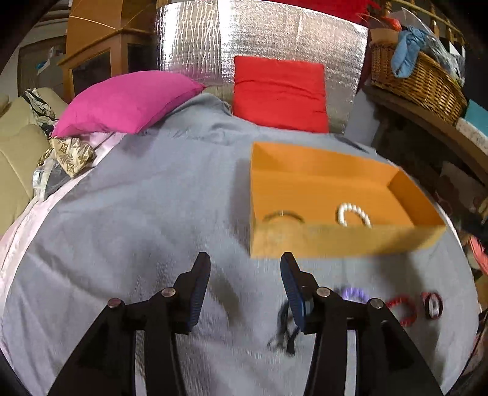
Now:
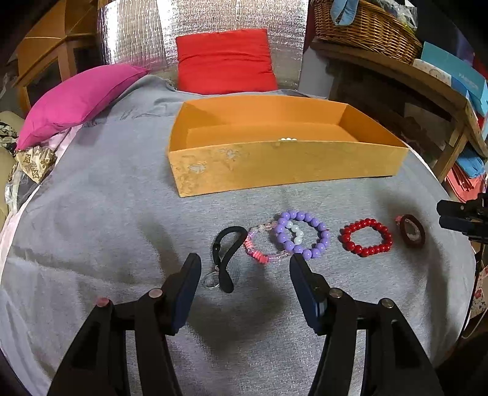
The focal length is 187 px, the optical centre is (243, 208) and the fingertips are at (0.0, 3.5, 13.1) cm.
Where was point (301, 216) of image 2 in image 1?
[357, 292]
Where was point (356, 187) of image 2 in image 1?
[399, 262]
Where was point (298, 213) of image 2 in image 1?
[354, 290]
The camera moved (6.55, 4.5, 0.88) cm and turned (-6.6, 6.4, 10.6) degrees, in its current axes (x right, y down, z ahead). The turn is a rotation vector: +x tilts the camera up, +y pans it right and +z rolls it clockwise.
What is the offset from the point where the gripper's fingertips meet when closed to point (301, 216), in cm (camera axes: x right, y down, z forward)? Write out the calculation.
Same point in image 1: (357, 292)
Lens distortion: too large to triangulate
Estimated depth ≈ 18.7 cm
Right of the camera ≈ 6.0 cm
Down from the camera ≈ 0.7 cm
From the fingertips = (right, down, depth) - fingertips = (6.0, 0.7, 18.7) - (0.0, 3.5, 13.1) = (6.0, -2.8, 5.6) cm
Is that point where the fingertips would close? no
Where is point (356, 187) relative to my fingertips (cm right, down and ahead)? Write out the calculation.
Same point in image 1: (399, 262)
Lens distortion: too large to triangulate
Estimated depth ≈ 23.1 cm
Right of the camera ≈ 16.1 cm
Down from the camera ≈ -3.1 cm
From the fingertips = (right, down, depth) - fingertips = (16.1, -3.1, 23.1) - (0.0, 3.5, 13.1) = (16.1, -6.6, 10.0) cm
Is that point where the fingertips would close? no
